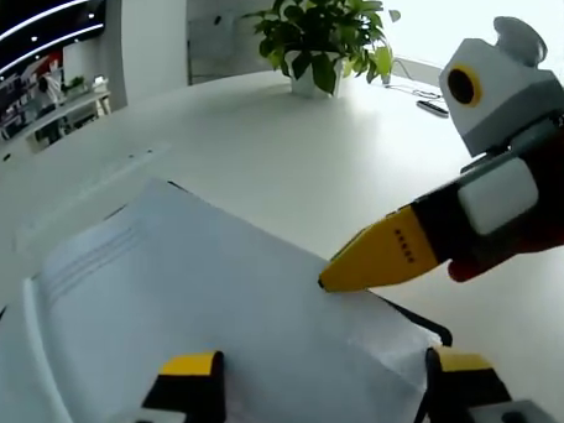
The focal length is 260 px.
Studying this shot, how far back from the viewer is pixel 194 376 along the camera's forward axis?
0.261 ft

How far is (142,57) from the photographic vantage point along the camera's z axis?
1.956 metres

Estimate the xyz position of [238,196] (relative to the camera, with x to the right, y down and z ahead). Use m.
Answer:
(-0.045, -0.016, 0.263)

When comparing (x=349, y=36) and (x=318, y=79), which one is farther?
(x=318, y=79)

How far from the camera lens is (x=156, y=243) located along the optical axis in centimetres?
19.9

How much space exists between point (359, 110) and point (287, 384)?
56.6 centimetres

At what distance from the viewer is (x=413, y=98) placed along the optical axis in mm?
772

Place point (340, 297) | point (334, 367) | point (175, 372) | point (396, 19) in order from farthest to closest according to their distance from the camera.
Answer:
point (396, 19), point (340, 297), point (334, 367), point (175, 372)

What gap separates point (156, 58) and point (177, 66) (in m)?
0.285

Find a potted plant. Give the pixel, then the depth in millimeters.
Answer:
(319, 29), 497 millimeters

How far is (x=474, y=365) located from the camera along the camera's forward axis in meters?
0.066

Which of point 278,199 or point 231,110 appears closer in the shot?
point 278,199

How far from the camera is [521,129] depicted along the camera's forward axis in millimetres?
85

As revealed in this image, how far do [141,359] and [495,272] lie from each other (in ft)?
0.899

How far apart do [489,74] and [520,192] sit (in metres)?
0.074

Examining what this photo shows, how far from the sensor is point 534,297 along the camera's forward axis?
0.136 m

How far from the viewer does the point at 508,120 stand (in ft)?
0.298

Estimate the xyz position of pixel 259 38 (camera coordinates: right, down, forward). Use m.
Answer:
(-0.322, -1.847, 2.356)
